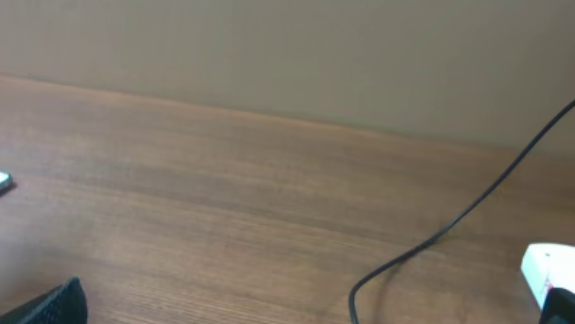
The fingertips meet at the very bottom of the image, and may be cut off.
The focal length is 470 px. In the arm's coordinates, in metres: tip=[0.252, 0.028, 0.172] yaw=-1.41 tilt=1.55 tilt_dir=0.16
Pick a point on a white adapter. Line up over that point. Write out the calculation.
White adapter: at (558, 266)
Going straight down, the gripper lands: below the picture
Gap right in the picture ≈ 0.193 m
Gap up in the picture ≈ 0.202 m
Picture right, in the arm's axes = (cos(yaw), sin(yaw)) = (cos(-1.41), sin(-1.41)) = (0.160, -0.987)
Picture up, in the arm's axes = (-sin(yaw), cos(yaw)) = (0.987, 0.160)
Move = gap right × picture right + gap up × picture up = 0.193 × (0.160, -0.987) + 0.202 × (0.987, 0.160) = (0.230, -0.158) m
New position = tip + move = (0.252, 0.028) + (0.230, -0.158) = (0.482, -0.130) m
Length of the move = √(0.230² + (-0.158)²) = 0.279 m
Lined up before moving (within 0.02 m)? 0.279 ≥ 0.02, so no
